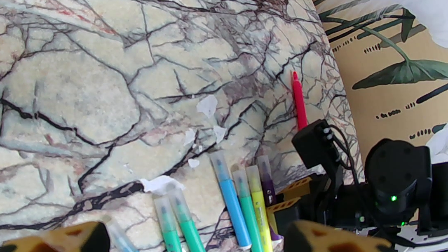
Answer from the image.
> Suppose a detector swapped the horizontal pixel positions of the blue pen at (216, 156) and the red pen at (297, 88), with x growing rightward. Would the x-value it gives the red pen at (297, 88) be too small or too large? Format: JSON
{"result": "too small"}
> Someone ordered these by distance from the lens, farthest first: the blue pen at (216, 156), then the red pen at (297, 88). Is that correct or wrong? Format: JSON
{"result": "wrong"}
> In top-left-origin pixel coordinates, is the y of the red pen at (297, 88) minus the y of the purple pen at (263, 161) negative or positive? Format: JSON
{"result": "negative"}
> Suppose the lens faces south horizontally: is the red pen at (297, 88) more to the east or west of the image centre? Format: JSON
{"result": "west"}
